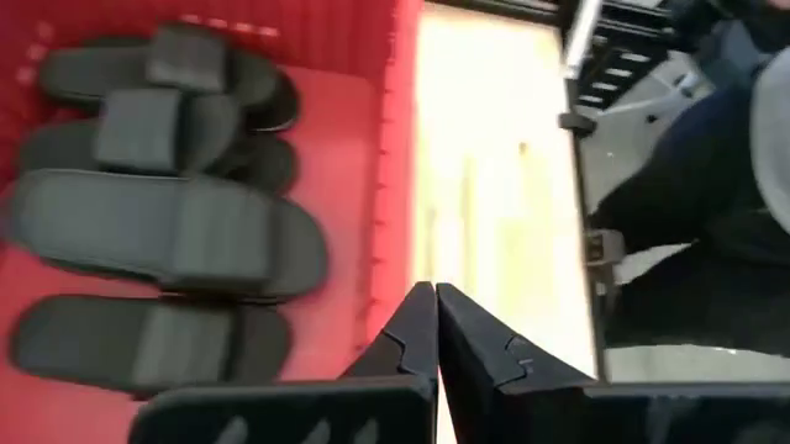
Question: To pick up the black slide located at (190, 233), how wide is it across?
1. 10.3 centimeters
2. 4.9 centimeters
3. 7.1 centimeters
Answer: 1

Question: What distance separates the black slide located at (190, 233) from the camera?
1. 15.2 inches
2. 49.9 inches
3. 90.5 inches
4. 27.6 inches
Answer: 1

